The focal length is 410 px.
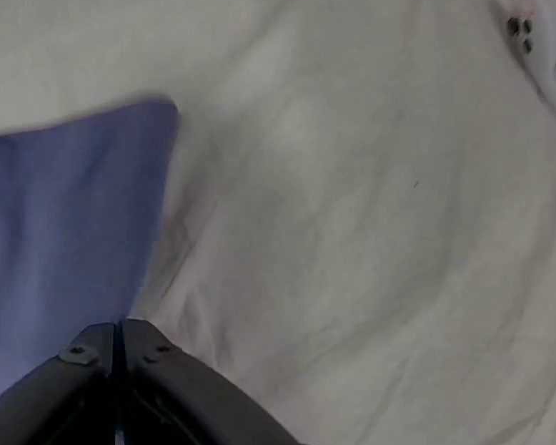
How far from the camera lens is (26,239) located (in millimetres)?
171

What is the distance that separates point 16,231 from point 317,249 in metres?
0.15

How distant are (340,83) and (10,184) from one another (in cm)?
20.3

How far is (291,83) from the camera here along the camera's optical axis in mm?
237

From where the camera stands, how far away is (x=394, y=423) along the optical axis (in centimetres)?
19.9

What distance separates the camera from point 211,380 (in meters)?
0.08

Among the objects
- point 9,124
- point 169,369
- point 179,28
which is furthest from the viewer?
point 179,28

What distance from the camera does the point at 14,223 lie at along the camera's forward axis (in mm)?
173

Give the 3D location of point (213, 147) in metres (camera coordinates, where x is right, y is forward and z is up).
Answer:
(-0.035, 0.218, 0.041)

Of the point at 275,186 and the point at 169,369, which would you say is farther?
the point at 275,186

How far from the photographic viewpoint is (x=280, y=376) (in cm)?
19.6

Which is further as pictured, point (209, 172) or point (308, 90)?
point (308, 90)

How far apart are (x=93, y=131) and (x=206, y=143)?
63 millimetres

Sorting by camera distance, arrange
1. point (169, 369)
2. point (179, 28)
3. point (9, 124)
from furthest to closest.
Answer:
point (179, 28)
point (9, 124)
point (169, 369)

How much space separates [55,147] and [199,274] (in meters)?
0.10

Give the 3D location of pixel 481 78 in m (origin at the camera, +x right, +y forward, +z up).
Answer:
(0.155, 0.269, 0.092)

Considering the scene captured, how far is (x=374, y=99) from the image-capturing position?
246 millimetres

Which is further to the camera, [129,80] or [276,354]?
[129,80]

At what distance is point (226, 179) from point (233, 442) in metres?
0.16

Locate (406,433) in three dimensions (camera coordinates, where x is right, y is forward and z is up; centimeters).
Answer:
(7.6, 19.9, -11.0)

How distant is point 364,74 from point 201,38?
106 millimetres

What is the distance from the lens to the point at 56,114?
0.20m

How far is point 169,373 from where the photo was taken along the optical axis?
0.269ft
